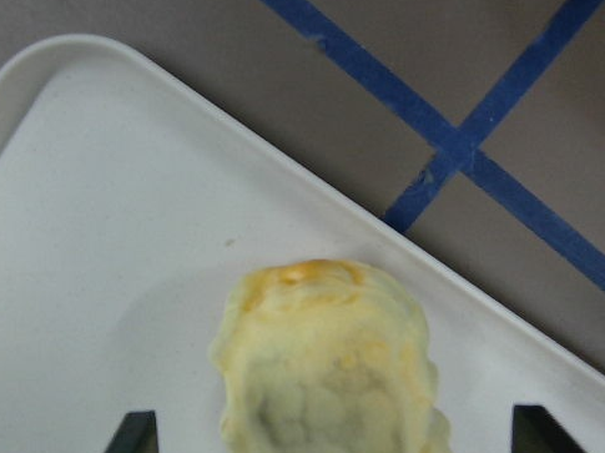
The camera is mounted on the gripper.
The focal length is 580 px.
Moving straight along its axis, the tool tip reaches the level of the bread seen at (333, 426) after 0.2 inches.
